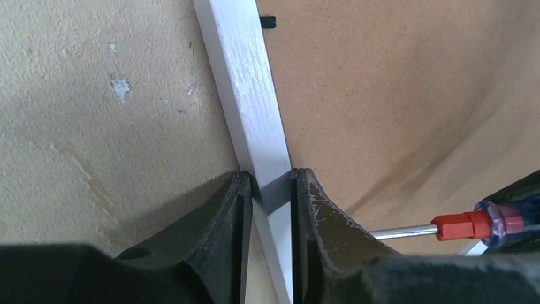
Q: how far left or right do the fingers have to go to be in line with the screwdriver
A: 4.3 inches right.
